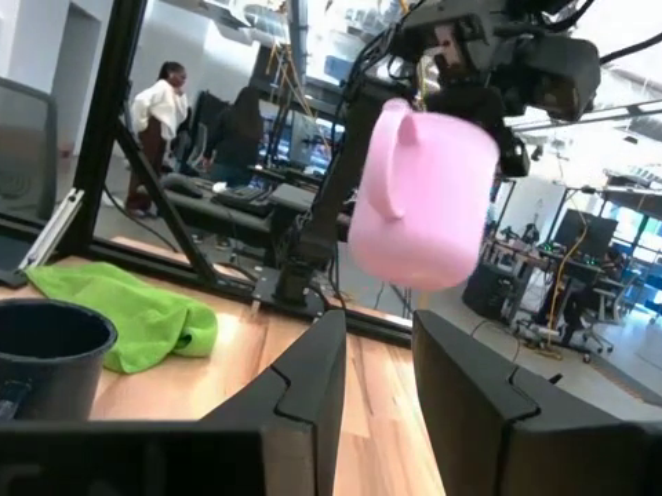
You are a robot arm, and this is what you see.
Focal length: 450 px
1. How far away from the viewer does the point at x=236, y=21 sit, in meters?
5.096
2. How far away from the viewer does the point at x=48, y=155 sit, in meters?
1.872
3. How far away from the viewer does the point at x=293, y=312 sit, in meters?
0.767
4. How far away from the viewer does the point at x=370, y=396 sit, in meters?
0.592
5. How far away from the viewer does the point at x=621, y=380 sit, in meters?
4.394
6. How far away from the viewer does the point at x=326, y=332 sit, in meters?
0.091
